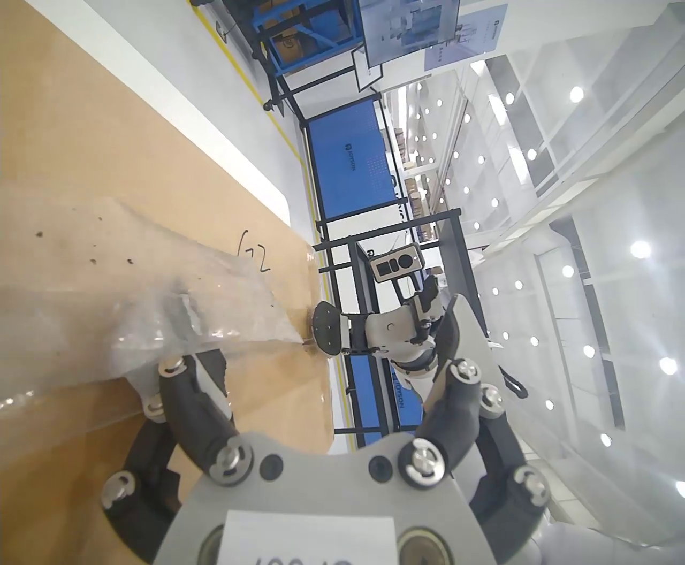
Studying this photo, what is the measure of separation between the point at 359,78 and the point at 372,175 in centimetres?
101.5

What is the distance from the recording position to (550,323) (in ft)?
13.330

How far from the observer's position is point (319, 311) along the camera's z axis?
27.5 centimetres

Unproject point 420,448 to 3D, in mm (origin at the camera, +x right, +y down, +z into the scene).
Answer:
(21, 37, 57)

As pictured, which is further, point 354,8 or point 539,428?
point 539,428

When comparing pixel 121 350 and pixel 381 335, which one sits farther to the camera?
pixel 381 335

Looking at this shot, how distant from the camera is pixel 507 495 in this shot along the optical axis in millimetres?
60

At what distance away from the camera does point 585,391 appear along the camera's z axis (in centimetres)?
371.1

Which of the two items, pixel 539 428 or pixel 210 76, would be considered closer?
pixel 210 76

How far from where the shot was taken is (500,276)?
199.52 inches

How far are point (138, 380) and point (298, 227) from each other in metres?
2.726

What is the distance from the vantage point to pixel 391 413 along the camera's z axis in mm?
886

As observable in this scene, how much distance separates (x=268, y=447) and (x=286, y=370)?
0.520 ft

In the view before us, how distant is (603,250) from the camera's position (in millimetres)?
3461

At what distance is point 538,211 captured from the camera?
3725 mm

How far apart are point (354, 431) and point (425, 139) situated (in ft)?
19.018

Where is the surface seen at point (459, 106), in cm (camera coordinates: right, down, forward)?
(229.3, -313.2, 427.6)

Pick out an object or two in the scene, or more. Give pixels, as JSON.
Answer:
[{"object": "box", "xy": [80, 134]}]
